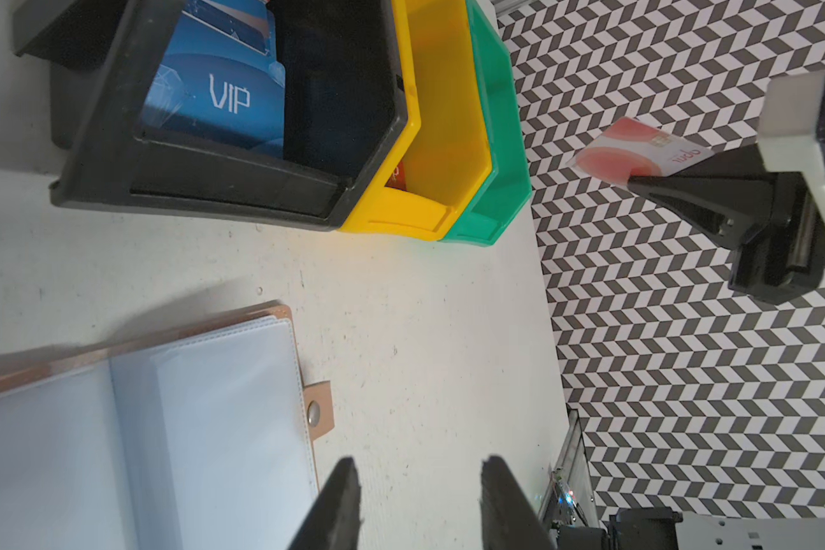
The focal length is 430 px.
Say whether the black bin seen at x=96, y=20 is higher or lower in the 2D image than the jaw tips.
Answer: Higher.
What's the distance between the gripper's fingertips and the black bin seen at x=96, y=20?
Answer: 13.9 centimetres.
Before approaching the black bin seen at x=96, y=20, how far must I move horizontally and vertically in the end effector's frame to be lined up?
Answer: Left: 8.7 centimetres; up: 8.1 centimetres.
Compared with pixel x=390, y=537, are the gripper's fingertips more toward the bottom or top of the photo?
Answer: Top.
